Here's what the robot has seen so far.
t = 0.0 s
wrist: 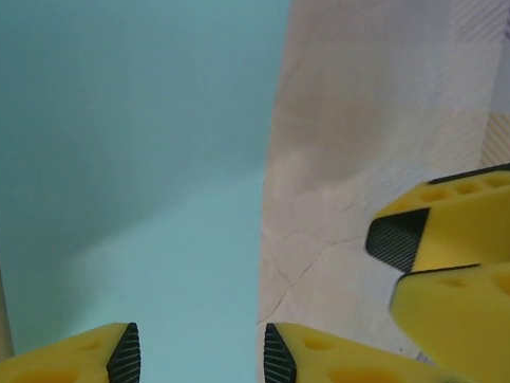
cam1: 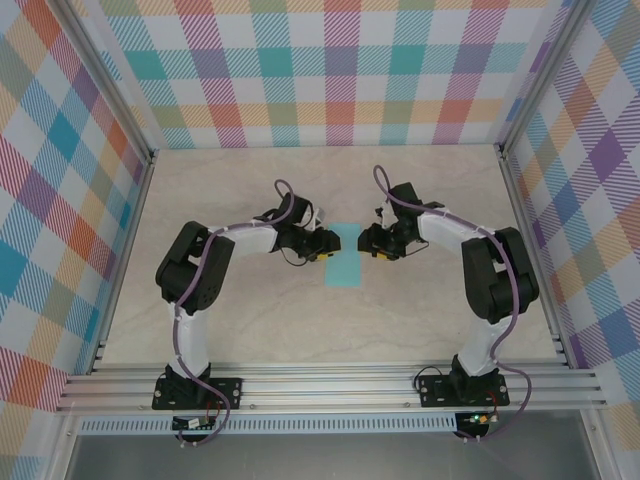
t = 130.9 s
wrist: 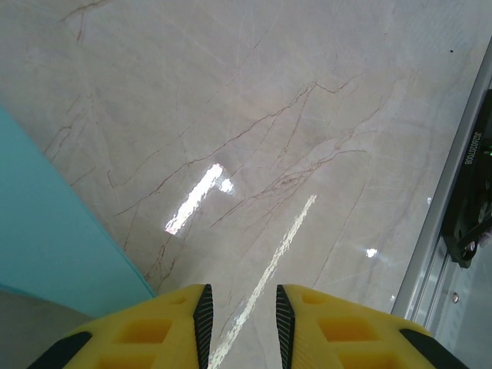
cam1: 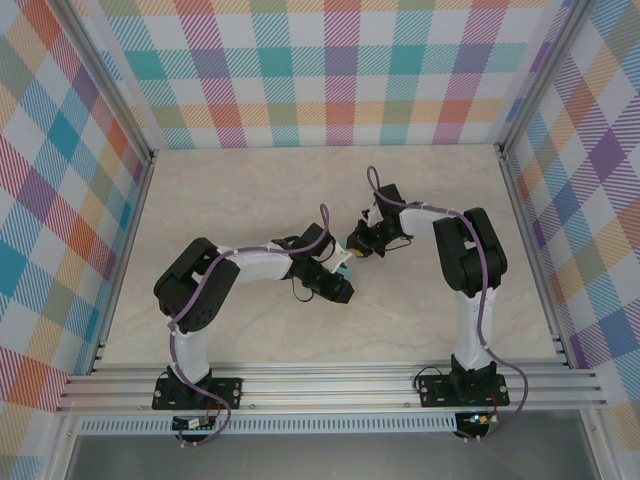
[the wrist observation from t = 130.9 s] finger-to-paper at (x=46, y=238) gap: 56 millimetres.
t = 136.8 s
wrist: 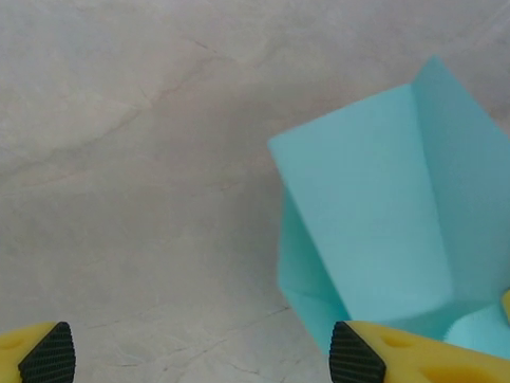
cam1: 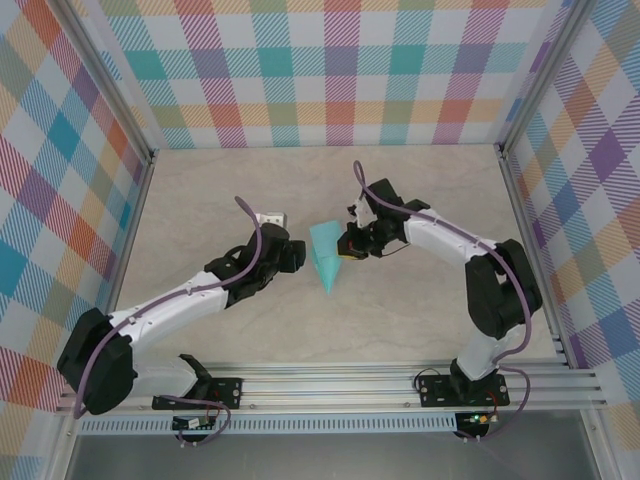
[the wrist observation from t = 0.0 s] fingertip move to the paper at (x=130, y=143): 17 millimetres to the left, 37 millimetres up, 29 millimetres forward.
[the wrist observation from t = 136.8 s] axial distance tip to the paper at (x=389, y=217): 89 millimetres.
